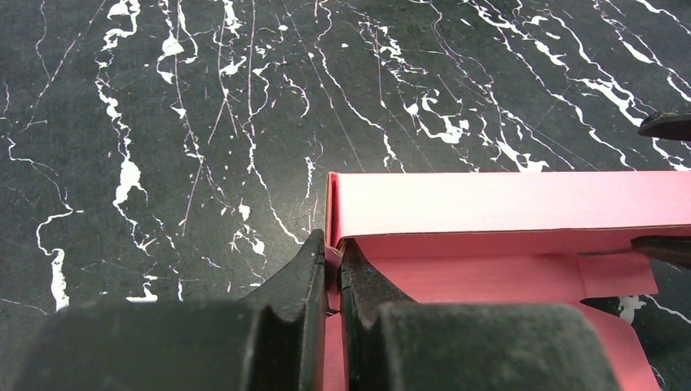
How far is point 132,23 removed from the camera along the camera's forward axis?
0.26 m

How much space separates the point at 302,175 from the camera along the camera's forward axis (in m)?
0.20

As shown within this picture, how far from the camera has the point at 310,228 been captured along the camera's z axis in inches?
7.25

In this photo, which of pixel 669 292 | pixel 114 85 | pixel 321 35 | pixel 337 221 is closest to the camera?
pixel 337 221

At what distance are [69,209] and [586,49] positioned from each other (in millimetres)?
363

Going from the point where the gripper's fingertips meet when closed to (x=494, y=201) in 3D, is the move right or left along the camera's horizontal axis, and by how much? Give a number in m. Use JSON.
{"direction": "right", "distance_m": 0.048}

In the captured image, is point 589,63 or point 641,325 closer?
point 641,325

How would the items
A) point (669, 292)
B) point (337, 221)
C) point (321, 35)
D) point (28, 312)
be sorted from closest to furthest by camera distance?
point (337, 221), point (28, 312), point (669, 292), point (321, 35)

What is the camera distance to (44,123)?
8.17 inches

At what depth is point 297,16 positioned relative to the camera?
10.57 inches

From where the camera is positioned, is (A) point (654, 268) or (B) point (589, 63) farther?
(B) point (589, 63)

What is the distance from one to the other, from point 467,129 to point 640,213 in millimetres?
128

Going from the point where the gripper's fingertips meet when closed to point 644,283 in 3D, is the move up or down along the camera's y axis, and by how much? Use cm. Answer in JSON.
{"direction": "down", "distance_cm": 2.3}

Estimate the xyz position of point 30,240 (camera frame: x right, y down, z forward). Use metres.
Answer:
(-0.153, 0.021, 0.173)

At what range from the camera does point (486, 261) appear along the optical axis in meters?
0.17

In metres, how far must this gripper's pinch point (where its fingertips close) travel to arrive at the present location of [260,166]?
0.08

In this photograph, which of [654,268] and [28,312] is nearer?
[28,312]

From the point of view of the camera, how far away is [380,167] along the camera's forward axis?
0.20 m

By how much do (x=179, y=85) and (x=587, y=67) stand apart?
0.952 ft

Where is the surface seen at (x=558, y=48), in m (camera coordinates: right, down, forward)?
(0.168, -0.115, 0.267)

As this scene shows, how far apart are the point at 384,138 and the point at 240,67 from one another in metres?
0.11

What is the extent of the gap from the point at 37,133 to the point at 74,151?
0.03 metres

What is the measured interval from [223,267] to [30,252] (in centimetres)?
9.5

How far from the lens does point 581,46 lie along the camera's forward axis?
270 millimetres

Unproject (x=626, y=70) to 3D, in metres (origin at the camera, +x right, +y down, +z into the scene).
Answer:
(0.214, -0.096, 0.259)

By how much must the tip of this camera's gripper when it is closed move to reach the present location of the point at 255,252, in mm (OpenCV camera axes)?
(-39, 9, 27)

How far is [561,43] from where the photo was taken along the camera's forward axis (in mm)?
270
